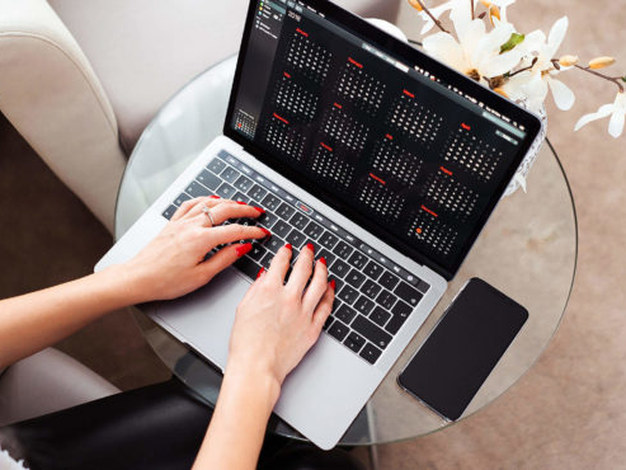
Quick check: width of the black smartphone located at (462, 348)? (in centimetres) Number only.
7.6
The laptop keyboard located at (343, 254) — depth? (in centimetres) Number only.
90.4
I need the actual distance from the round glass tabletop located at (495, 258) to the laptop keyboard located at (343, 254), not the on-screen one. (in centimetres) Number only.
19.8
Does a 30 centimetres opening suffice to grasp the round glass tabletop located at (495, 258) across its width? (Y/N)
N
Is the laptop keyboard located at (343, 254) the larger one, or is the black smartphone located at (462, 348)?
laptop keyboard
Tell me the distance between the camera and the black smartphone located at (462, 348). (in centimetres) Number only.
89.8
